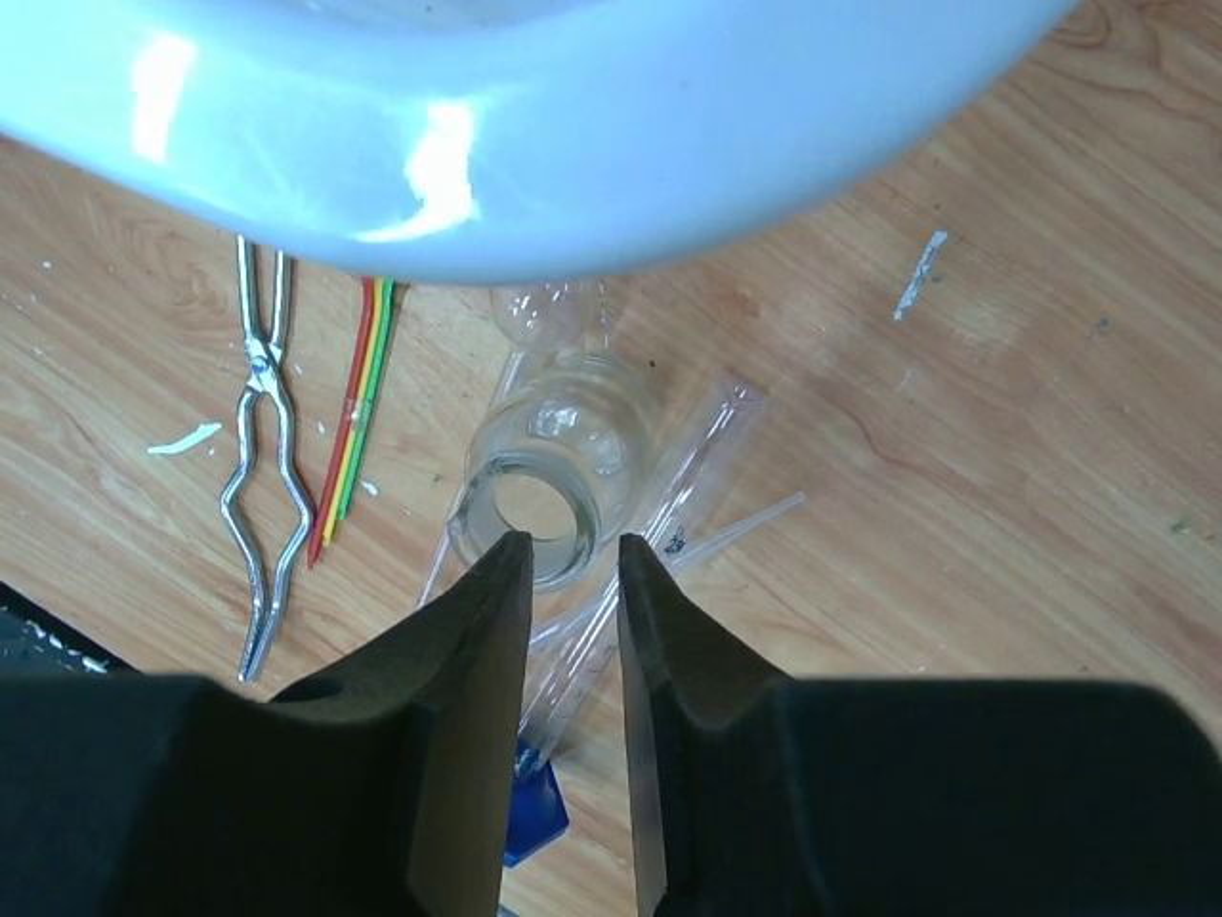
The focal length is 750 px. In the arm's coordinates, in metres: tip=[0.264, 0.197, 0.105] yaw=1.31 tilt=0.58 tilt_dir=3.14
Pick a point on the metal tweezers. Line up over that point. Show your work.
Metal tweezers: at (264, 354)
Spot straight below the gripper: (627, 441)
Offset right in the image ~ -0.123 m
Offset up in the image ~ 0.021 m
Image right, in the arm's axes = (cos(yaw), sin(yaw)) = (cos(1.31), sin(1.31)) = (0.258, 0.966)
Image up, in the arm's axes = (-sin(yaw), cos(yaw)) = (-0.966, 0.258)
Move = offset right * image right + offset up * image up = -0.123 * (0.258, 0.966) + 0.021 * (-0.966, 0.258) = (-0.052, -0.113) m
New position = tip + move = (0.264, 0.197) + (-0.052, -0.113) = (0.212, 0.084) m
Length of the move = sqrt((-0.052)**2 + (-0.113)**2) = 0.124 m
Lined up to begin with (within 0.02 m)? 0.124 >= 0.02, so no
